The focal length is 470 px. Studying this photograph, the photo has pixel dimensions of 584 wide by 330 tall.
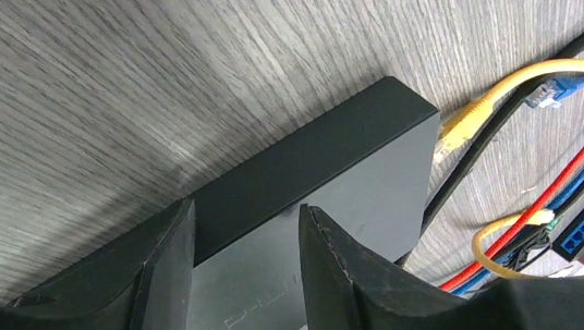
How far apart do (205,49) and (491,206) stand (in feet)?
0.995

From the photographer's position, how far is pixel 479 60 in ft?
0.711

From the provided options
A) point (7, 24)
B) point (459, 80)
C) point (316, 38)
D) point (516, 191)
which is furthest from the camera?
point (516, 191)

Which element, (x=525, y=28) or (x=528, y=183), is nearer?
(x=525, y=28)

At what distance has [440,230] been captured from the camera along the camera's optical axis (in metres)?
0.335

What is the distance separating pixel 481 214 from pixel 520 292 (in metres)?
0.352

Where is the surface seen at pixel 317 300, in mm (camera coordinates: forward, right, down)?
(103, 5, 29)

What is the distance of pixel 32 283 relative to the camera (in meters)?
0.143

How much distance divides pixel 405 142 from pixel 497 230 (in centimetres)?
28.9

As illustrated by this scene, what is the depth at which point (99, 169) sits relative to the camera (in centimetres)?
13.0

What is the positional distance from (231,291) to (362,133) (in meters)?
0.071

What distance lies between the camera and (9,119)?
10.5 cm

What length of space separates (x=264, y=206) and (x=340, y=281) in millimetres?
72

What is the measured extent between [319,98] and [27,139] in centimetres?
9.5

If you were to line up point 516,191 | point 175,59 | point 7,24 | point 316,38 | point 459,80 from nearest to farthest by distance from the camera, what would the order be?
point 7,24
point 175,59
point 316,38
point 459,80
point 516,191

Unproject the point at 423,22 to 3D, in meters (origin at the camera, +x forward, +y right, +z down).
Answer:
(0.175, 0.048, -0.052)

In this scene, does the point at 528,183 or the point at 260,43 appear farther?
the point at 528,183

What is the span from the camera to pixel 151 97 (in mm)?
125

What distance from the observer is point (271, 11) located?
131 millimetres

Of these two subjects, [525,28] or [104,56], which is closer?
[104,56]

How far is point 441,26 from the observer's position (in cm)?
18.3

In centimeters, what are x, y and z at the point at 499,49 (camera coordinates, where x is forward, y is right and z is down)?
(22.0, 9.4, -5.3)

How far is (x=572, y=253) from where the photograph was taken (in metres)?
0.588
